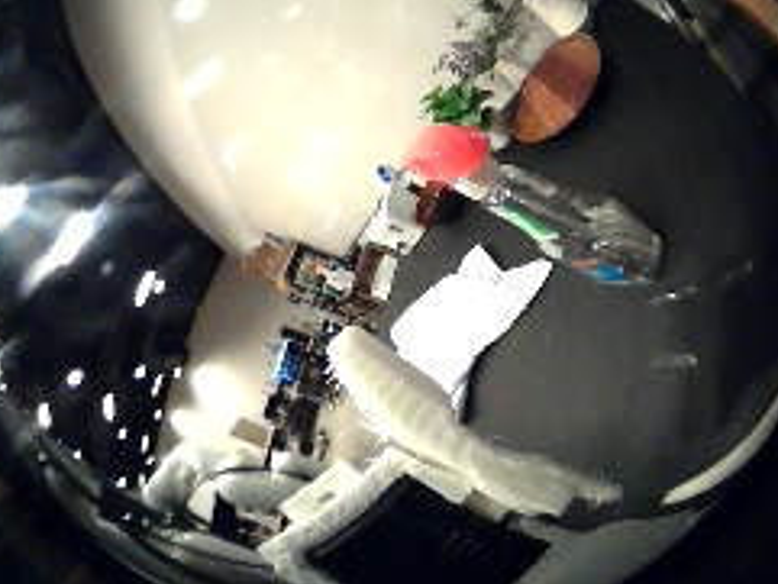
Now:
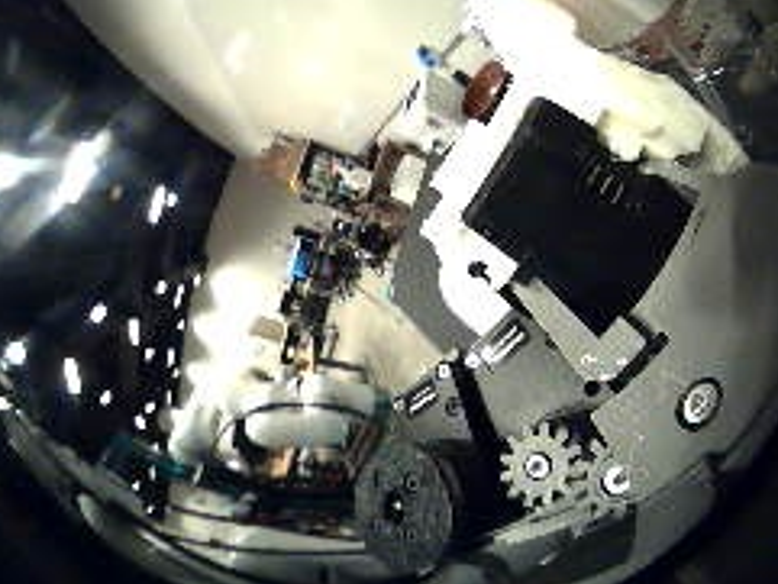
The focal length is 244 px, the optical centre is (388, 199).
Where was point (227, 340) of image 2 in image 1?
[207, 439]
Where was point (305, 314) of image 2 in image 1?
[291, 420]
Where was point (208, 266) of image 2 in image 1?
[190, 360]
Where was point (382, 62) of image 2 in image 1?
[357, 175]
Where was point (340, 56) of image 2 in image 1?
[321, 169]
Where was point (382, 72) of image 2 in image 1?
[360, 183]
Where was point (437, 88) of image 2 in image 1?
[396, 200]
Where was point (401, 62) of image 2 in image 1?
[373, 175]
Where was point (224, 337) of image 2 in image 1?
[203, 435]
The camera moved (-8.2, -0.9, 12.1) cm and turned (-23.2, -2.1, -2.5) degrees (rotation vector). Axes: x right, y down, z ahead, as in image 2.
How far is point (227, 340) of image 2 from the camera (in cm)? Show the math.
Match in image 1: (207, 439)
Lens distortion: too large to triangulate
Estimated depth ≈ 477.3 cm
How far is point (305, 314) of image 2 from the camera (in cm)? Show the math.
Match in image 1: (291, 420)
Lens distortion: too large to triangulate
Estimated depth ≈ 481.8 cm
